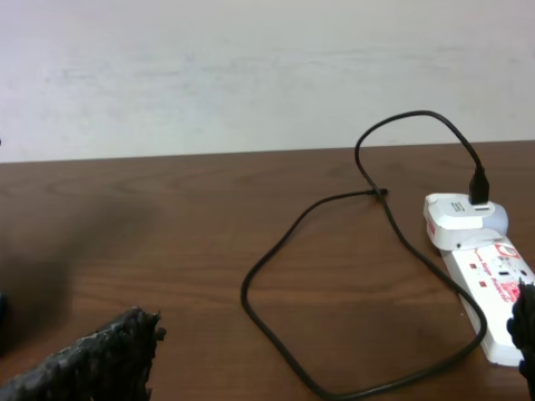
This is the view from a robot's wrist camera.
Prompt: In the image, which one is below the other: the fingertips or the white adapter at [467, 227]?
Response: the fingertips

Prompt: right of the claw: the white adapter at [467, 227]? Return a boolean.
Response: true

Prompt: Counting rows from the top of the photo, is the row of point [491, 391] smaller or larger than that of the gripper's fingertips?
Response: larger

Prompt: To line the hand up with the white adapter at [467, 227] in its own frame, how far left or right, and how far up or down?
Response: 13.2 cm right; 8.7 cm down

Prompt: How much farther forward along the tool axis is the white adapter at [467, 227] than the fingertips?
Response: 21.3 cm

